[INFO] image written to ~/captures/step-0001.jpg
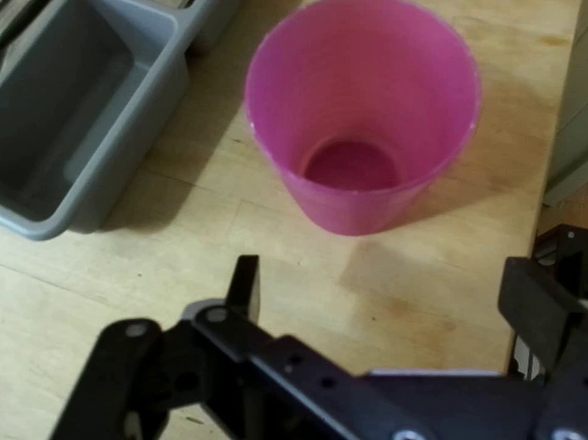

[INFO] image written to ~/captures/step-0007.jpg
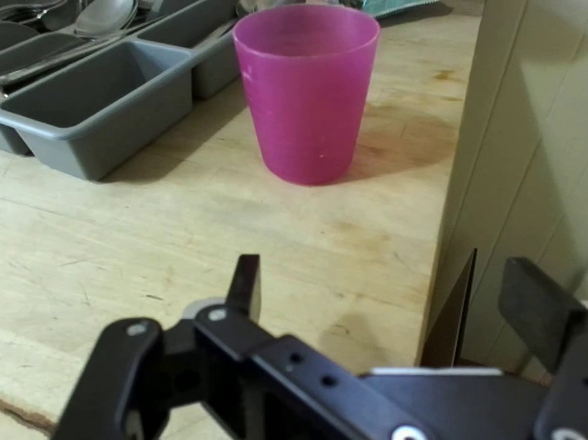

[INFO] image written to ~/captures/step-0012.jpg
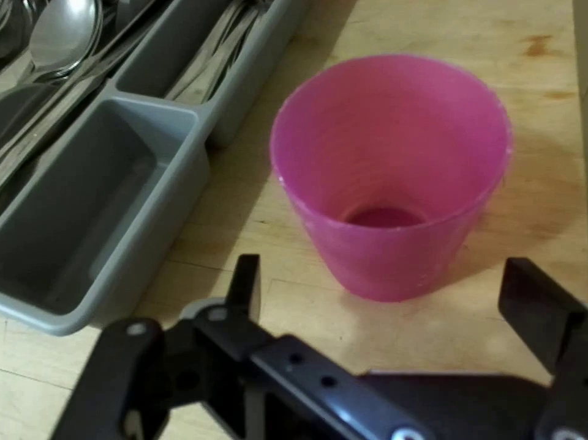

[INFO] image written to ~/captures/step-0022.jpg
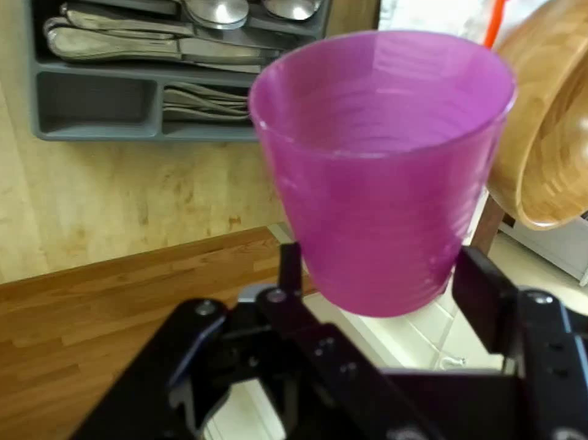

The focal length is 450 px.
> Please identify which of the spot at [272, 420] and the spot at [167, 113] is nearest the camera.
spot at [167, 113]
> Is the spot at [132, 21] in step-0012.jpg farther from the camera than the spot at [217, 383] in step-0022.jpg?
Yes.
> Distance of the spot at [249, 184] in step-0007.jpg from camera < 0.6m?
Yes.
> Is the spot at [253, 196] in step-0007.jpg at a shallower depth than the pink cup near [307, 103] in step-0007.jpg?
No.
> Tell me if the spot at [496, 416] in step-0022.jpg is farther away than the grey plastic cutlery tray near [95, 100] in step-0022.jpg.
No.
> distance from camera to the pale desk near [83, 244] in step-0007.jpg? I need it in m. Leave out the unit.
0.239
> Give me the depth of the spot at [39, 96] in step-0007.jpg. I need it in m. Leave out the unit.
0.284
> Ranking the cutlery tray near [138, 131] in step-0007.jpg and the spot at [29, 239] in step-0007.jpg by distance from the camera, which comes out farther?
cutlery tray near [138, 131] in step-0007.jpg
